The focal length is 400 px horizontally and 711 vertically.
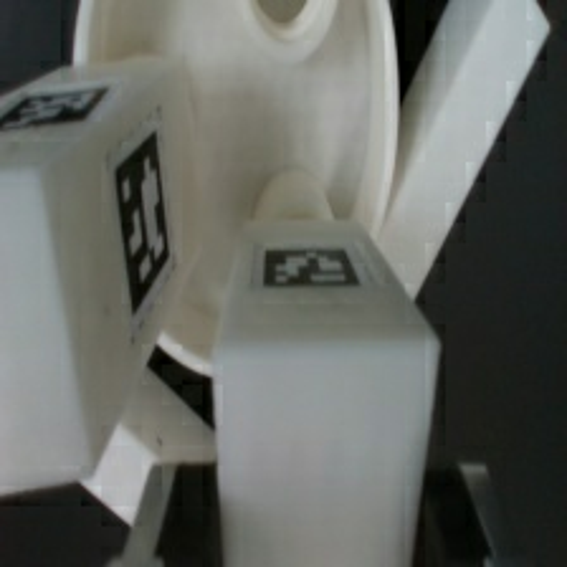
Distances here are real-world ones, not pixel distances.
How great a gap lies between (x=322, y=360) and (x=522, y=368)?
172 millimetres

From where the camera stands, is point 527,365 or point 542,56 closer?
point 542,56

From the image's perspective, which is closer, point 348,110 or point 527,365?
point 348,110

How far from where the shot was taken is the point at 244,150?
15.3 centimetres

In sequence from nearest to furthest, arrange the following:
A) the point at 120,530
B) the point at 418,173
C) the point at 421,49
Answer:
the point at 418,173, the point at 421,49, the point at 120,530

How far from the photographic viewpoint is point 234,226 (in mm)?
156

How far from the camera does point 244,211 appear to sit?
157mm

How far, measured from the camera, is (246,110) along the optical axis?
0.15 m

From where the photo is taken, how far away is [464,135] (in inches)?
5.40

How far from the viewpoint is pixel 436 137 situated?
0.14 metres

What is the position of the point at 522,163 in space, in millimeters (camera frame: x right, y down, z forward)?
(102, -28, 175)

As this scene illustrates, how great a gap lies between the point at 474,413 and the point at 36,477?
18.6 centimetres

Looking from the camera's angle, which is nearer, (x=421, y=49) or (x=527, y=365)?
(x=421, y=49)

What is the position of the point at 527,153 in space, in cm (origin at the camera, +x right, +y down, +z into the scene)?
(10.4, -3.1, 17.4)

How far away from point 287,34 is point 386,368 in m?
0.09

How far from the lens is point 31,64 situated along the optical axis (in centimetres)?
14.7

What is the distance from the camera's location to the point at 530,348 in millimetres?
194

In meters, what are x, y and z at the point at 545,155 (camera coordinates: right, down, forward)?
(0.113, -0.030, 0.175)

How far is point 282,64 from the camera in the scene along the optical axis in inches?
5.73

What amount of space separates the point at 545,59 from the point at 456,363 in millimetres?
83

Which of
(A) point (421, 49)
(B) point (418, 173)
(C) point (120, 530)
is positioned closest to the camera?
(B) point (418, 173)

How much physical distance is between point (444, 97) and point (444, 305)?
0.07 m

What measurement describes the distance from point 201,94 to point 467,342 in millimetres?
136
